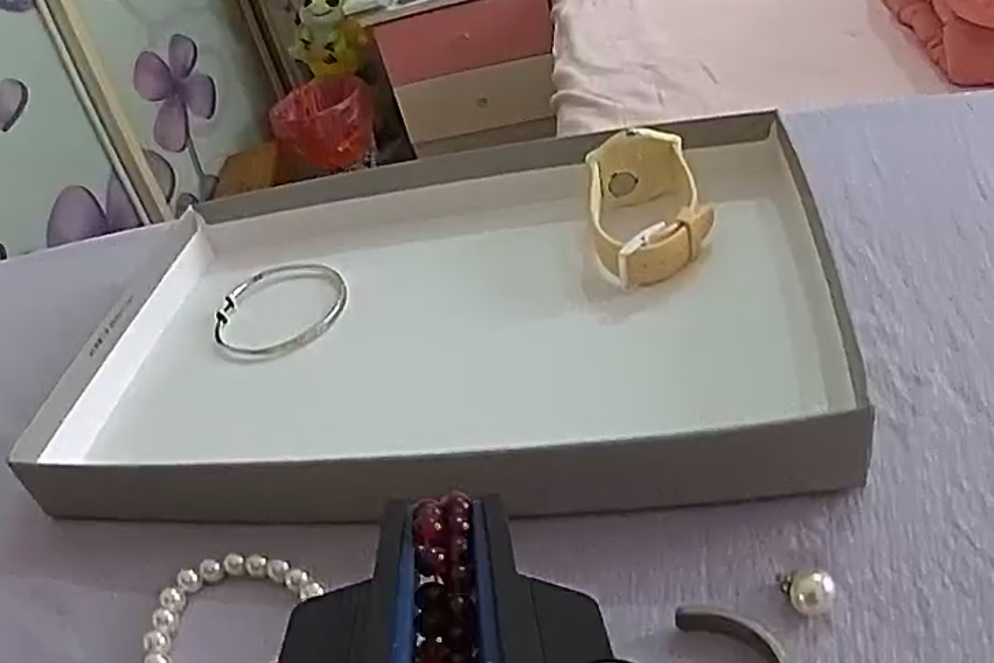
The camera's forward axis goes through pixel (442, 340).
in camera coordinates (x right, y down, z forward), what is the position of the yellow watch? use millimeters.
91, -67, 382
